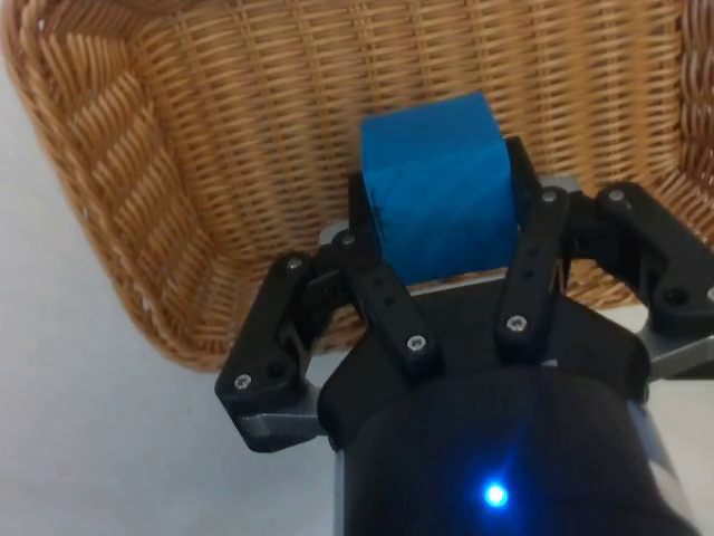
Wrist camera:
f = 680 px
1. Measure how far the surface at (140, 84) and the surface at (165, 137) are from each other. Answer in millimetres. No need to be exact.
I'd say 27 mm.
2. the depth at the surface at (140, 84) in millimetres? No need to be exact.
It's about 310 mm away.
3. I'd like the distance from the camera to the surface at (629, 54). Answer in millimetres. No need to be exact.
301 mm.
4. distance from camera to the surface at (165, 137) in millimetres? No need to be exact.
Around 324 mm.
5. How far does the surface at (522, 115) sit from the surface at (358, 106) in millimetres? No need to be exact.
76 mm
